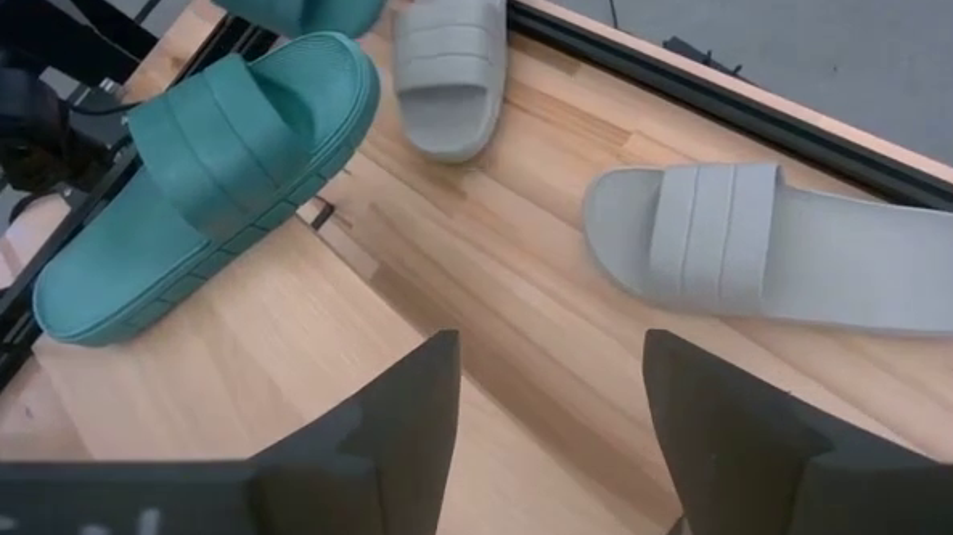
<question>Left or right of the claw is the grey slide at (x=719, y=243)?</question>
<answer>right</answer>
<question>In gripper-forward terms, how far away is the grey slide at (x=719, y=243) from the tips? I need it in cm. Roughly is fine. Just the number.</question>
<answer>22</answer>
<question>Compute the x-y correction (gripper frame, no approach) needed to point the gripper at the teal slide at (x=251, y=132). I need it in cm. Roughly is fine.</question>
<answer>left by 15, up by 2</answer>
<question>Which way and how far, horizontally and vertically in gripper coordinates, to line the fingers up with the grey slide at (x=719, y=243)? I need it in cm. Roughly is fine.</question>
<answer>right by 12, down by 5</answer>
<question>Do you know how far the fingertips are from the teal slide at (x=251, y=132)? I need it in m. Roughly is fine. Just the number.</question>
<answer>0.24</answer>
